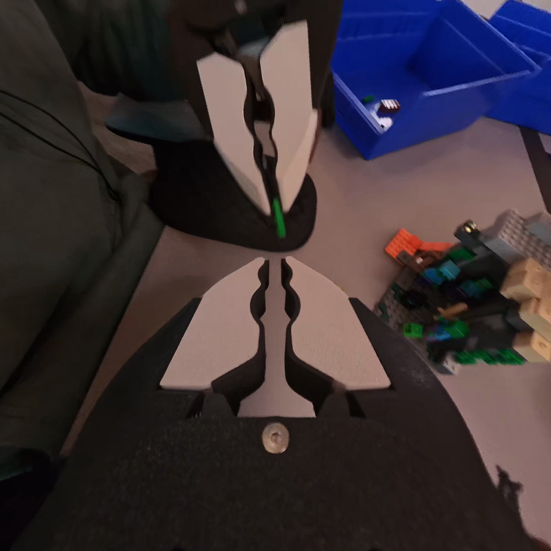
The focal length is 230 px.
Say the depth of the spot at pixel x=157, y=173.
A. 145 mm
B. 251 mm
B.
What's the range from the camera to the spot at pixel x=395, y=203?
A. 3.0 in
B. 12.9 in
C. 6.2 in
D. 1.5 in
B.
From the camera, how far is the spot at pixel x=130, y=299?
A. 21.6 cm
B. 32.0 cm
A.
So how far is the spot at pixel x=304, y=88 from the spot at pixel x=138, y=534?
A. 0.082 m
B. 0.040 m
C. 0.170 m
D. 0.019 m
C.
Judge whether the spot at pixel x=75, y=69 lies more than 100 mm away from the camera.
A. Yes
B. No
A.
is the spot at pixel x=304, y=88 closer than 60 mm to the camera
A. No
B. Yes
A.
